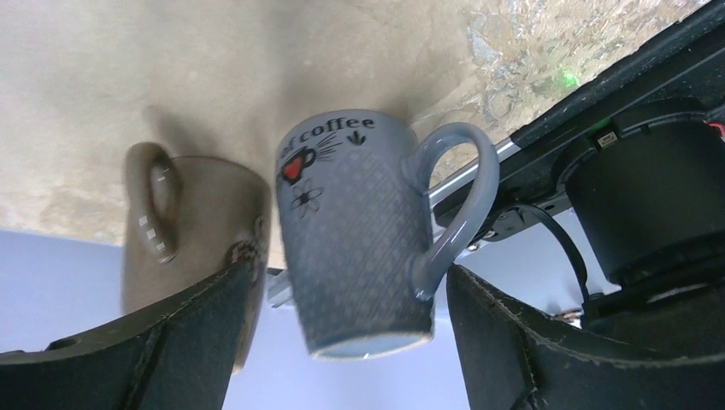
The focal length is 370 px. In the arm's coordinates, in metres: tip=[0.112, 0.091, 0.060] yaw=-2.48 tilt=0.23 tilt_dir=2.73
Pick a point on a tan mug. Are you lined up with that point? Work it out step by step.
Tan mug: at (192, 231)
Where the gripper would land: (348, 268)
Error right in the picture ≈ -0.060 m
Error up in the picture ≈ 0.009 m
Picture right, in the arm's axes = (cos(yaw), sin(yaw)) = (cos(-2.48), sin(-2.48)) = (-0.789, -0.614)
Picture up, in the arm's axes = (-sin(yaw), cos(yaw)) = (0.614, -0.789)
Move = error right · picture right + error up · picture up = -0.060 · (-0.789, -0.614) + 0.009 · (0.614, -0.789) = (0.053, 0.030) m
Target = tip + move = (0.112, 0.091) + (0.053, 0.030) = (0.165, 0.121) m
Distance to move = √(0.053² + 0.030²) = 0.061 m
Lined up (within 0.02 m)? 0.061 ≥ 0.02, so no
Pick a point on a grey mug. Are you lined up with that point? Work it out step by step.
Grey mug: at (355, 248)
Where the gripper would land: (348, 268)
Error right in the picture ≈ 0.003 m
Error up in the picture ≈ 0.025 m
Picture right, in the arm's axes = (cos(yaw), sin(yaw)) = (cos(-2.48), sin(-2.48)) = (-0.789, -0.614)
Picture up, in the arm's axes = (-sin(yaw), cos(yaw)) = (0.614, -0.789)
Move = error right · picture right + error up · picture up = 0.003 · (-0.789, -0.614) + 0.025 · (0.614, -0.789) = (0.013, -0.022) m
Target = tip + move = (0.112, 0.091) + (0.013, -0.022) = (0.125, 0.069) m
Distance to move = √(0.013² + (-0.022)²) = 0.026 m
Lined up (within 0.02 m)? 0.026 ≥ 0.02, so no
